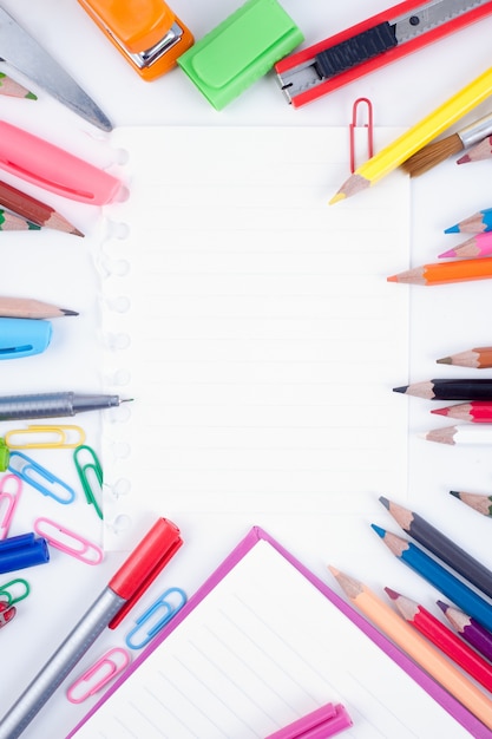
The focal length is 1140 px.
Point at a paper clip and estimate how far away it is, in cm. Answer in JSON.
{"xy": [365, 125], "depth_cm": 40.5}
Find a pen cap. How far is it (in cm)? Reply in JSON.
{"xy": [144, 564], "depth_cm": 40.3}
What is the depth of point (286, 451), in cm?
40.9
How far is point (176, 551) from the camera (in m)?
0.409
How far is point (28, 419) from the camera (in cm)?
40.9
